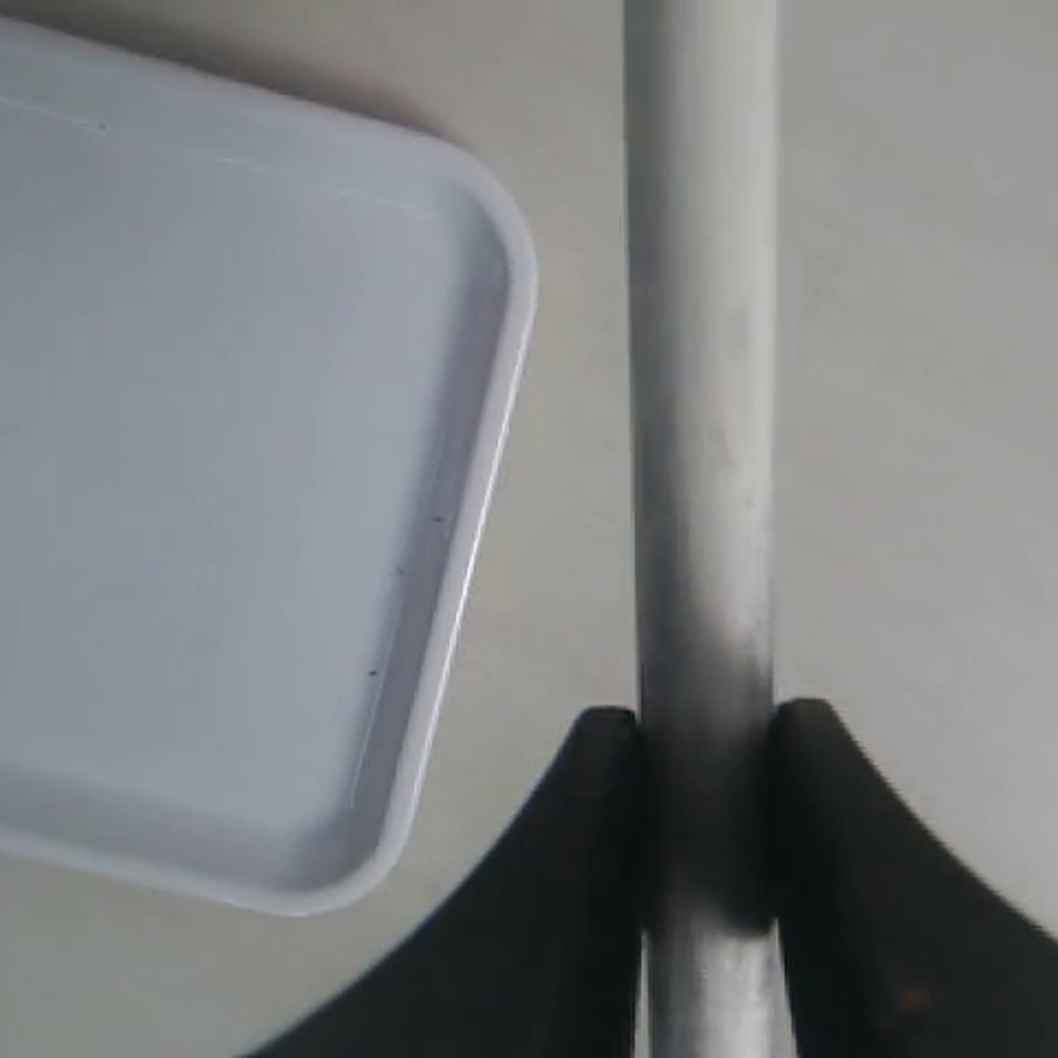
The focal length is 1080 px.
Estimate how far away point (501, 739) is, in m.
0.282
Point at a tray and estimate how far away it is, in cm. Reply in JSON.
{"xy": [261, 298], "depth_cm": 26.0}
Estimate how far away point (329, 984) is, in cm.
29.4
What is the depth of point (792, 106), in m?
0.255
